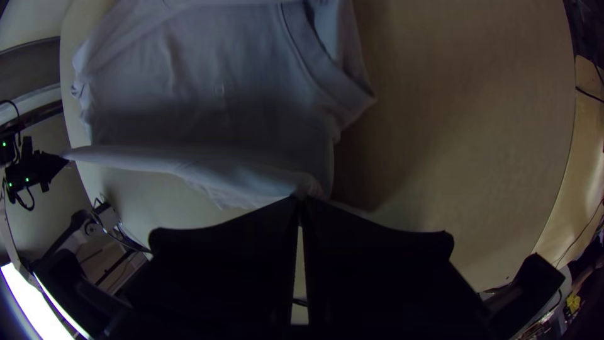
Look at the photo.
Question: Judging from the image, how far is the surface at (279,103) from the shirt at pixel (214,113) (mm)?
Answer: Roughly 74 millimeters

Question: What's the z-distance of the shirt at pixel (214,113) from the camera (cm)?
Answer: Roughly 20.8 centimeters

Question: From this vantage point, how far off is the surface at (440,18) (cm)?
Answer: Roughly 12.8 centimeters

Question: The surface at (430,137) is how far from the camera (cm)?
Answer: Roughly 16.3 centimeters

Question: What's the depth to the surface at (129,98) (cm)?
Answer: Roughly 24.0 centimeters

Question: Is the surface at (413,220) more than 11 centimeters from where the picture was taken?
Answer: Yep

